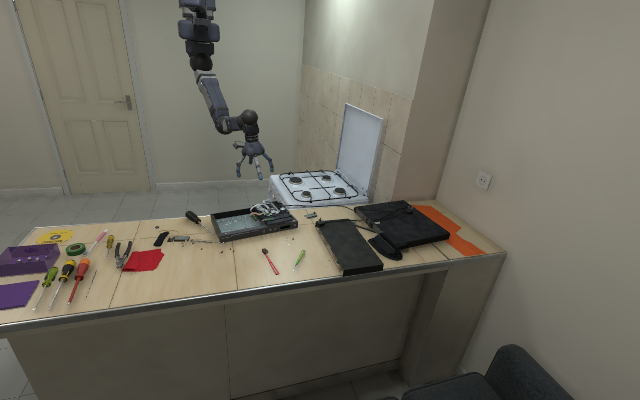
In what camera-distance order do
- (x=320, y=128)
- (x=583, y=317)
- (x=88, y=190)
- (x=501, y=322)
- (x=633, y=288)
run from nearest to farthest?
(x=633, y=288)
(x=583, y=317)
(x=501, y=322)
(x=320, y=128)
(x=88, y=190)

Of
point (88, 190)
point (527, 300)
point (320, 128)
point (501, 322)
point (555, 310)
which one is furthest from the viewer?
point (88, 190)

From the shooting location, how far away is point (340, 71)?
2.50 meters

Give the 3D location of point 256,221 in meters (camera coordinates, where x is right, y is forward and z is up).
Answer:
(-0.313, 1.539, -0.106)

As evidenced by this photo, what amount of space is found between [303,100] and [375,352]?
2.73 metres

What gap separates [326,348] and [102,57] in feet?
10.83

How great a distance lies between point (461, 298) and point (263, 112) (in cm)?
293.6

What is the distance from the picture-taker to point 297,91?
12.036 feet

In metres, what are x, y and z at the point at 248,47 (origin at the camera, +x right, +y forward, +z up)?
(-0.758, 3.312, 1.616)

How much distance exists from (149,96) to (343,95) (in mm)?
2123

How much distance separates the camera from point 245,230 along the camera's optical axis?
1.39 m

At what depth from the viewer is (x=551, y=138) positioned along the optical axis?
1265mm

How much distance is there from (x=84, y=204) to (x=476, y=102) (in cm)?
372.1

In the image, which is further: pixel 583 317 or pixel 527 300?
pixel 527 300

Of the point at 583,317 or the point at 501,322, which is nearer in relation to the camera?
the point at 583,317

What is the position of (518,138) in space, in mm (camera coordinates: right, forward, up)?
(891, 1403, 276)

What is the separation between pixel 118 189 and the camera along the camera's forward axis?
140.36 inches

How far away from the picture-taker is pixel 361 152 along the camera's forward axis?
2.06 metres

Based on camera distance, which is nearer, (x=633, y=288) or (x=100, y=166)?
(x=633, y=288)

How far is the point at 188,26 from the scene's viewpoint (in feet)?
4.65

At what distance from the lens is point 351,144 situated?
217.6cm

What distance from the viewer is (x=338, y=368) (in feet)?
5.63

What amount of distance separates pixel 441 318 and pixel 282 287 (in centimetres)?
89.5
